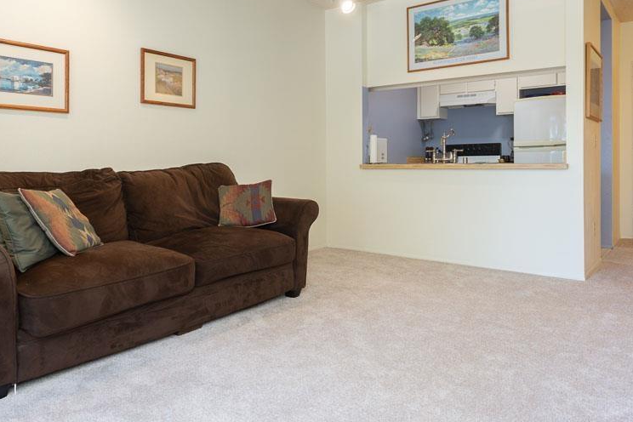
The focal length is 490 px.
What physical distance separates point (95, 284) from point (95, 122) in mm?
1480

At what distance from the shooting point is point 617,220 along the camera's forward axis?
18.9 feet

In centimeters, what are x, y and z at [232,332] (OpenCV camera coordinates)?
(-45, 63, 268)

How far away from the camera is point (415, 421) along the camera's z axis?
5.98 feet

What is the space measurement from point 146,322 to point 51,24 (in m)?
1.91

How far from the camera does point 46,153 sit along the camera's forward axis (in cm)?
291

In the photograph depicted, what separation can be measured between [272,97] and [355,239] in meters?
1.69

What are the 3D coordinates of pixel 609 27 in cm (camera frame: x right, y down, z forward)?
(307, -194, 510)

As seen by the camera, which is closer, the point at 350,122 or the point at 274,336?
the point at 274,336

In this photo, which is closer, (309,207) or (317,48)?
(309,207)

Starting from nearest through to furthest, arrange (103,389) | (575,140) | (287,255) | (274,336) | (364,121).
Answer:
1. (103,389)
2. (274,336)
3. (287,255)
4. (575,140)
5. (364,121)

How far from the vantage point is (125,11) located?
127 inches

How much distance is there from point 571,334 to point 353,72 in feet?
10.6

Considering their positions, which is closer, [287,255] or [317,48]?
[287,255]

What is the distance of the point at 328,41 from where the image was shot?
202 inches

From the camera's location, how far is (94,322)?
7.15 feet

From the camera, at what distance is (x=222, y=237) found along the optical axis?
298cm

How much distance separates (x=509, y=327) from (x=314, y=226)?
8.58 ft

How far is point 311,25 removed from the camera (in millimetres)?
4929

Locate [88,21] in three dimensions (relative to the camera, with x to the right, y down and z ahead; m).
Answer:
(-1.49, -1.24, 3.03)

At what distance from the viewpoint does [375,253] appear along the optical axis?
492 cm

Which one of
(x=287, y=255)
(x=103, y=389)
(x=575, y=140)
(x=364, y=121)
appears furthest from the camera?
(x=364, y=121)

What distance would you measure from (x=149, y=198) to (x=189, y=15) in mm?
1569
